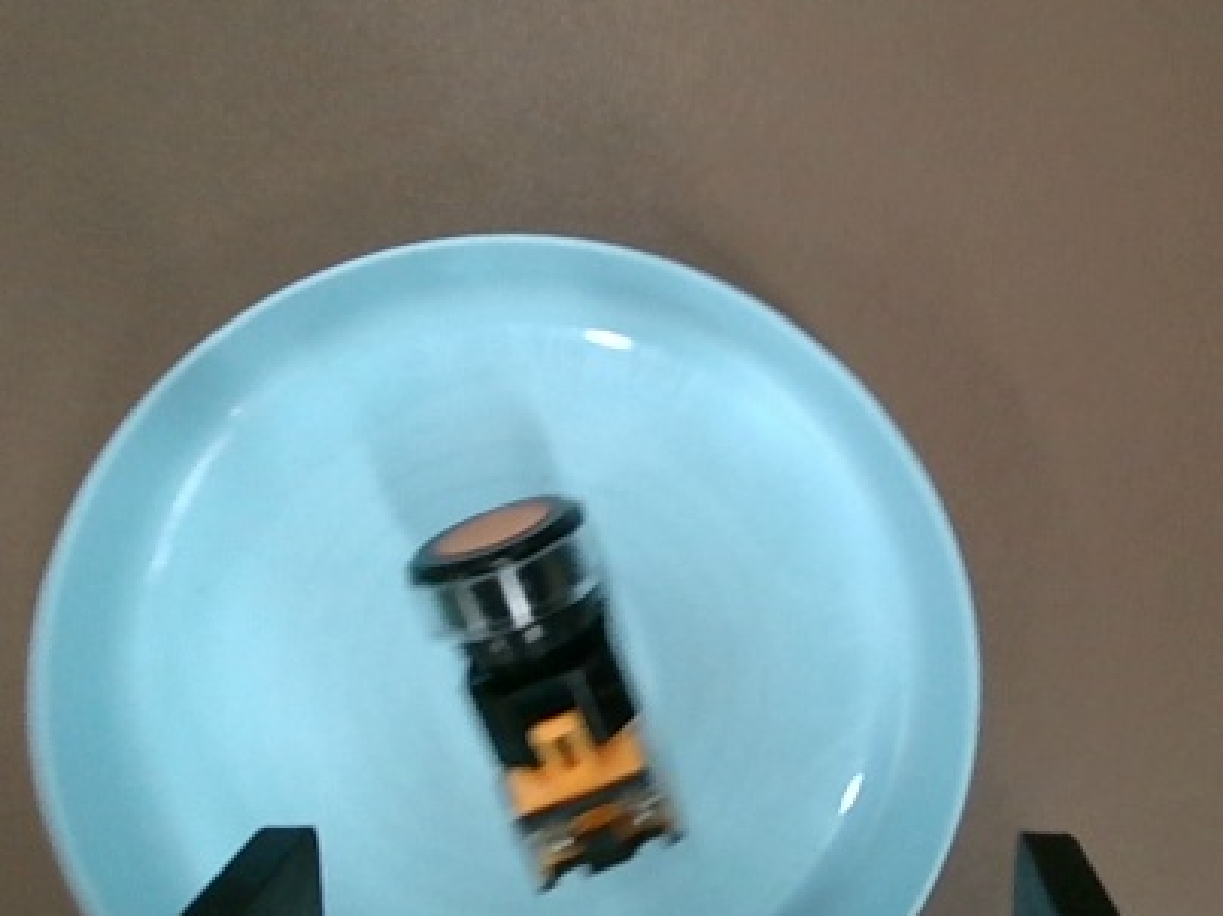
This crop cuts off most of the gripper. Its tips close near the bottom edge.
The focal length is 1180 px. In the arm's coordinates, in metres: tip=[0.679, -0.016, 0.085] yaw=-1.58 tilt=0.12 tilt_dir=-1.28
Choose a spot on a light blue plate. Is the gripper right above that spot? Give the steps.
Light blue plate: at (241, 668)
Going straight down, the gripper lands at: (650, 764)
Gap right in the picture ≈ -0.083 m
Gap up in the picture ≈ 0.015 m
Picture right, in the arm's axes = (cos(yaw), sin(yaw)) = (cos(-1.58), sin(-1.58)) = (-0.009, -1.000)
Picture up, in the arm's axes = (-sin(yaw), cos(yaw)) = (1.000, -0.009)
Move = gap right * picture right + gap up * picture up = -0.083 * (-0.009, -1.000) + 0.015 * (1.000, -0.009) = (0.016, 0.083) m
Goal = tip + move = (0.679, -0.016) + (0.016, 0.083) = (0.695, 0.067) m
Length of the move = sqrt(0.016^2 + 0.083^2) = 0.085 m
Lined up (within 0.02 m)? 0.085 >= 0.02, so no
